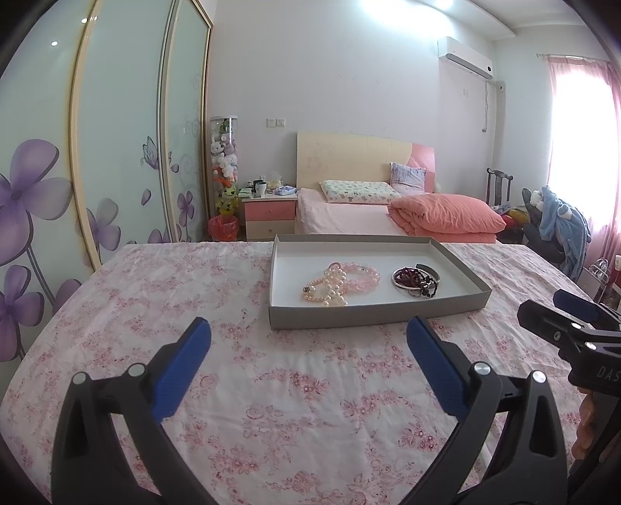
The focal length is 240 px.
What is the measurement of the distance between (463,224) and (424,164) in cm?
131.8

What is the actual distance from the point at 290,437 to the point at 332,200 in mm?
1769

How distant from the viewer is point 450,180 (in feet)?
7.781

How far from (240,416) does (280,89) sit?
2323mm

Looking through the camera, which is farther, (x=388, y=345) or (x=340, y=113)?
(x=340, y=113)

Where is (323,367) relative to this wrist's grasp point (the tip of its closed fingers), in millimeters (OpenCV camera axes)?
(14, 78, 87)

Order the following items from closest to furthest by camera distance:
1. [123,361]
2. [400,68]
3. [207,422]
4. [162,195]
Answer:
[207,422] < [123,361] < [162,195] < [400,68]

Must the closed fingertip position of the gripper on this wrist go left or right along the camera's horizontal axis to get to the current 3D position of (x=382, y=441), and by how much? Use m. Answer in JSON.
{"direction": "right", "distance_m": 0.059}

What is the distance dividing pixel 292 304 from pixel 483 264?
1.380 ft

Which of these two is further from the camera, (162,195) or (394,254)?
(162,195)

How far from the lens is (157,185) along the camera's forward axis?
117.1cm

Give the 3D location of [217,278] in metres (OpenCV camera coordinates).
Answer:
(-0.143, 0.039, 0.352)

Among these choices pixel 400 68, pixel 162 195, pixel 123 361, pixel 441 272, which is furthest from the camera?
pixel 400 68

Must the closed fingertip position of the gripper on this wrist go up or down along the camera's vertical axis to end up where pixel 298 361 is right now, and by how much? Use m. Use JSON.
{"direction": "down", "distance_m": 0.075}

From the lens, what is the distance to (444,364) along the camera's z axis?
0.071 metres

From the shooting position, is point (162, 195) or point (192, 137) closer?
point (162, 195)

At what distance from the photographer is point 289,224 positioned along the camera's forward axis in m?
2.017

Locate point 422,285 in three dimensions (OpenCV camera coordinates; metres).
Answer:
(0.171, 0.048, 0.330)

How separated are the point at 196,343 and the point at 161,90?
5.209ft

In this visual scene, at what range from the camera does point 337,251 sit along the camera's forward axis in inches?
17.39

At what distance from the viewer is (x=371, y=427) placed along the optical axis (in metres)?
0.157

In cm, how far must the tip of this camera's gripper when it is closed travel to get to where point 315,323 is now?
13.7

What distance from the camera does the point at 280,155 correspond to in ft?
6.825

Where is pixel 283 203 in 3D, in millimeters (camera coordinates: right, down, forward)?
(-214, -413, 1930)

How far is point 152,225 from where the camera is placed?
45.60 inches

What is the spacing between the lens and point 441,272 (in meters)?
0.389

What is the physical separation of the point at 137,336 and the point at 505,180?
3216 millimetres
